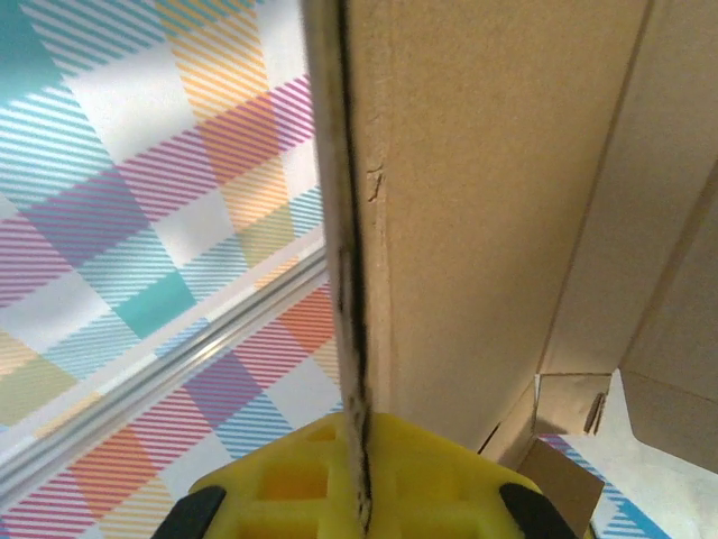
please estimate depth for pixel [150, 512]
Tell me briefly.
Estimated at 0.566 metres.
Is pixel [214, 65] set back farther from the camera than pixel [31, 454]? True or false?
false
Compared to pixel [221, 492], how much farther from the lens is pixel [244, 246]? Tell me briefly.
0.555 metres.
